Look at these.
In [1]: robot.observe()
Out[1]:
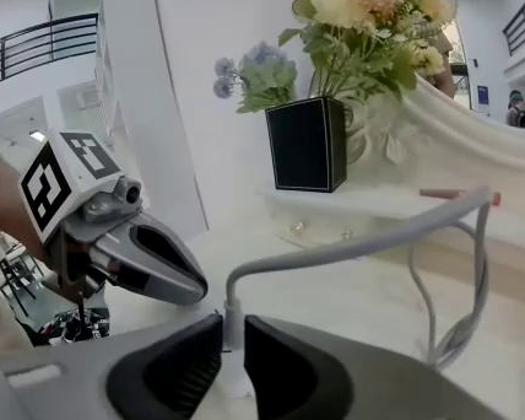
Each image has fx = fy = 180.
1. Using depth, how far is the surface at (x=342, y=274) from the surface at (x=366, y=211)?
8.8 centimeters
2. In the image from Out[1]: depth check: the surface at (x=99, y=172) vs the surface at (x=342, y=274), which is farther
the surface at (x=342, y=274)
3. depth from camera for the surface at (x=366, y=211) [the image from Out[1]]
20.0 centimeters
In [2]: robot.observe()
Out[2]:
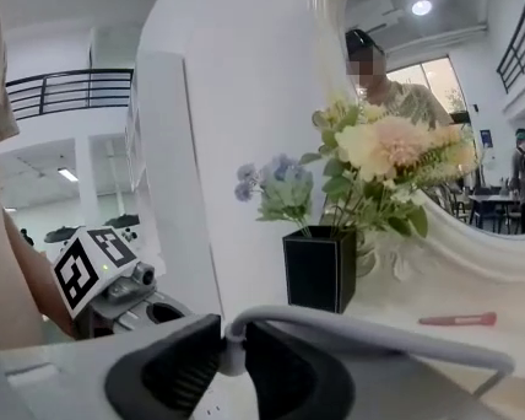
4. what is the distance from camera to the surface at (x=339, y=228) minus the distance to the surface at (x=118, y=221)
-141.4 centimeters
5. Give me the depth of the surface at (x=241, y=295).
74.0 centimeters
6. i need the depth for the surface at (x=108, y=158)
238.6 centimeters
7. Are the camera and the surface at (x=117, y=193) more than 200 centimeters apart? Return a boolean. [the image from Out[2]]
true
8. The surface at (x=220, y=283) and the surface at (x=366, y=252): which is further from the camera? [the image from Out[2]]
the surface at (x=220, y=283)
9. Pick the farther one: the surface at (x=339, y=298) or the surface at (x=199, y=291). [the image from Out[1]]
the surface at (x=339, y=298)
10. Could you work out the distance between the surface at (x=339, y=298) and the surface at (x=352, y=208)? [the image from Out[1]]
10.5 centimeters
